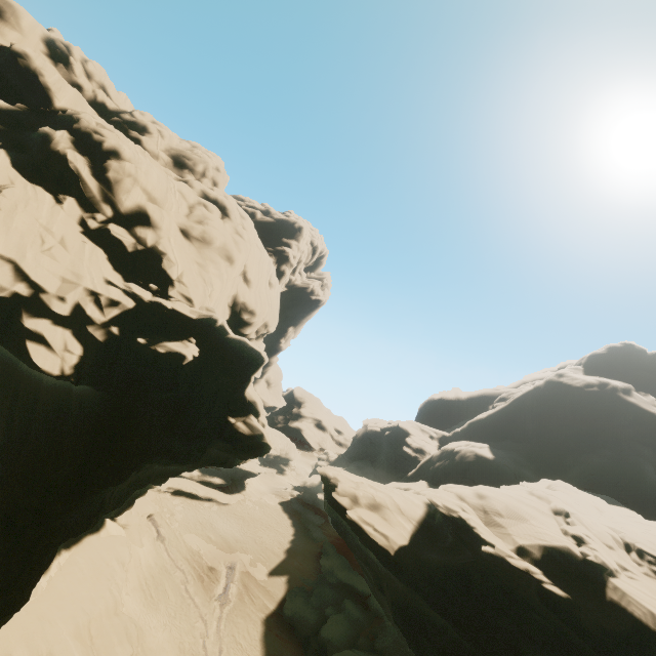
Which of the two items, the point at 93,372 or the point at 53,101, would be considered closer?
the point at 93,372

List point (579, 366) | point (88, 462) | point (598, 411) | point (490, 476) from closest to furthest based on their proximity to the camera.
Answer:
1. point (88, 462)
2. point (490, 476)
3. point (598, 411)
4. point (579, 366)

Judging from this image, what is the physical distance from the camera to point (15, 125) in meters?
22.6

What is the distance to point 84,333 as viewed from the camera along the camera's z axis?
15.0 meters

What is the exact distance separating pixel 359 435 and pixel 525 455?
31.3m

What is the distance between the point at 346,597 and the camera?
35.1 meters

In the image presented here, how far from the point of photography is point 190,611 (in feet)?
95.8

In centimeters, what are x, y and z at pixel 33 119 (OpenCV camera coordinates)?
(-2148, -1520, 2391)

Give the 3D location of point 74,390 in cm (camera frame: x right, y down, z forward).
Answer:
(-1219, 298, 1577)

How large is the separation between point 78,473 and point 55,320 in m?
6.82

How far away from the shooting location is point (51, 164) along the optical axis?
798 inches

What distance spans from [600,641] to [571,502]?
9.60 meters

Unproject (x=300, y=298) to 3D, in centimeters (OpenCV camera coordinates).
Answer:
(-503, -541, 6072)

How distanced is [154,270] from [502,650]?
1090 inches

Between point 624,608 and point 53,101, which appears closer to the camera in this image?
point 624,608

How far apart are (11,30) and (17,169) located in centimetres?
2264

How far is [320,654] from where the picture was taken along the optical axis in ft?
90.8

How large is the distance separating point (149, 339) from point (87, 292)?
342 cm

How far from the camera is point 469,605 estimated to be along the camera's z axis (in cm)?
1780

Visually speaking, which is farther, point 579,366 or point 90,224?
point 579,366

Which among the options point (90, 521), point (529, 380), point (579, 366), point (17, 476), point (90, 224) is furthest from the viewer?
point (529, 380)

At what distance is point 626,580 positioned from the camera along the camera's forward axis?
16.6 meters

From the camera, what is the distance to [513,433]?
52250 millimetres
